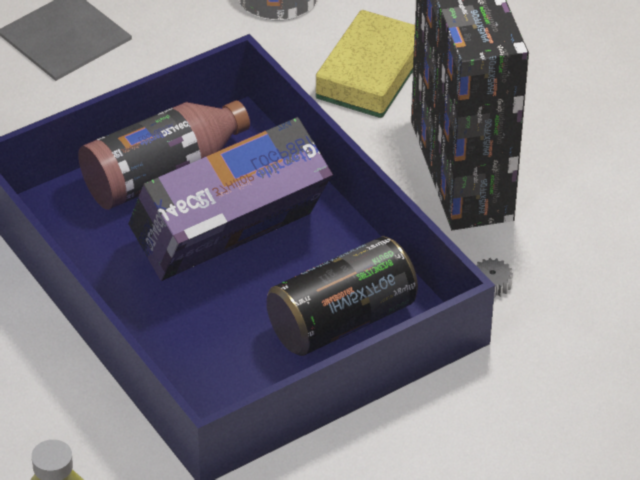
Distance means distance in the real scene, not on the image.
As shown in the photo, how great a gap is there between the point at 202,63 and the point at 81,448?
1.427 feet

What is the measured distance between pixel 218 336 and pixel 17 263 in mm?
208

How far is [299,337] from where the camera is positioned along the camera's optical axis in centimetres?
214.1

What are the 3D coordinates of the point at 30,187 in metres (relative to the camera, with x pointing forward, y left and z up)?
(2.324, 0.272, 0.049)

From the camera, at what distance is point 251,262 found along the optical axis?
225.8 cm

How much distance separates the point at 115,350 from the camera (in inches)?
83.70

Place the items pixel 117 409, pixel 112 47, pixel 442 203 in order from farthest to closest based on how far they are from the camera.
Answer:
pixel 112 47 > pixel 442 203 > pixel 117 409

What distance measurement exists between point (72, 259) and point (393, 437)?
356mm

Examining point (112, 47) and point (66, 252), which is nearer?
point (66, 252)

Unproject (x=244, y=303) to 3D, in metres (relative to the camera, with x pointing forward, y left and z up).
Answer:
(2.221, 0.068, -0.057)

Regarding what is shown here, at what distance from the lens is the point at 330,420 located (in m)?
2.123

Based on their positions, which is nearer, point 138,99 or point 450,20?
point 450,20

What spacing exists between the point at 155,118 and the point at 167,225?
169mm

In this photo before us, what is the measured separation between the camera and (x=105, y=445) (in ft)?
6.910

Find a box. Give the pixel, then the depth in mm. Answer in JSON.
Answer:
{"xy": [229, 198], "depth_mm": 2193}

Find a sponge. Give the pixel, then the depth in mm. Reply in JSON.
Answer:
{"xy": [368, 64], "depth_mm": 2409}

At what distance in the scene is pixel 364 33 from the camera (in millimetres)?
2442

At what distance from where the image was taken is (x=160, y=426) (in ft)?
6.897

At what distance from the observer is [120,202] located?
228.5 cm
